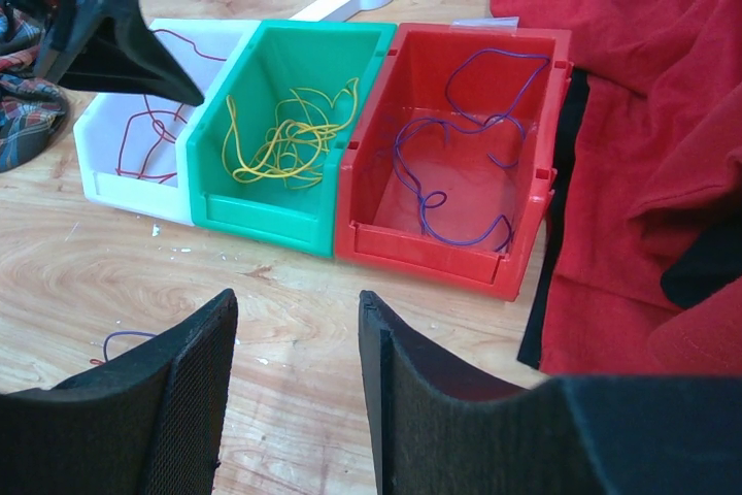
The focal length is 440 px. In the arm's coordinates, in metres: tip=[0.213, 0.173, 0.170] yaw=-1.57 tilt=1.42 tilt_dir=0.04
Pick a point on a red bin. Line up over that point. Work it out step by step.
Red bin: pixel (379, 165)
Going straight down, the gripper lands at: (369, 403)
Gap right in the image ≈ 0.023 m
Gap up in the image ≈ 0.160 m
Image right, in the arm's axes = (cos(yaw), sin(yaw)) = (cos(-1.57), sin(-1.57)) = (0.001, -1.000)
Image up, in the arm's axes = (-sin(yaw), cos(yaw)) = (1.000, 0.001)
Move = gap right × image right + gap up × image up = 0.023 × (0.001, -1.000) + 0.160 × (1.000, 0.001) = (0.160, -0.023) m
New position = tip + move = (0.213, 0.173) + (0.160, -0.023) = (0.373, 0.150) m
Distance to move = √(0.160² + (-0.023)²) = 0.162 m
Lined up already (within 0.02 m)? 0.162 ≥ 0.02, so no
